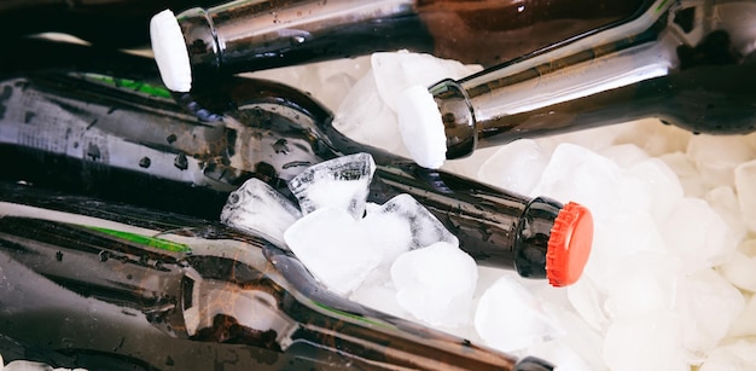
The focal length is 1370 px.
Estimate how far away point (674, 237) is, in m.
0.581
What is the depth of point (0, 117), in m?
0.589
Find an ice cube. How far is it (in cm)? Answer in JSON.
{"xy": [333, 248], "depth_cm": 51.5}
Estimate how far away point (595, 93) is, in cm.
53.9
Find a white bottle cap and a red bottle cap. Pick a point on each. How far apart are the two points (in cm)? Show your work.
White bottle cap: pixel (422, 127), depth ≈ 52.2 cm
Red bottle cap: pixel (569, 244), depth ≈ 48.4 cm
Gap across the image ≈ 6.6 cm
Depth gap = 52.2 - 48.4 = 3.8 cm
Distance = √(gap across the image² + depth gap²) = √(6.6² + 3.8²) = 7.6 cm
